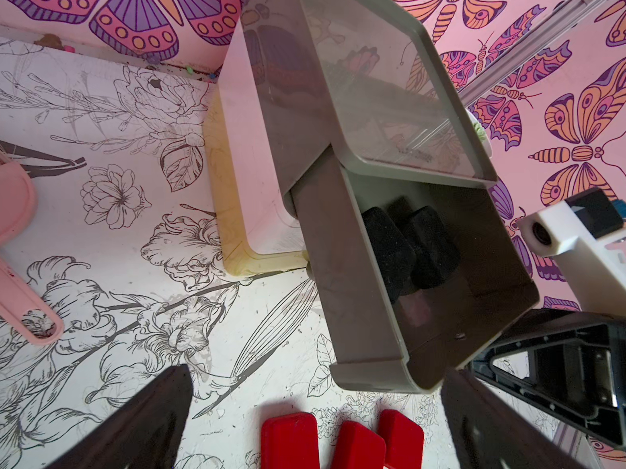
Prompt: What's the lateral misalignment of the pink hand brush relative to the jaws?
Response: It comes to 10.1 inches left.

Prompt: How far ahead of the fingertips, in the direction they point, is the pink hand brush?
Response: Roughly 5.9 inches.

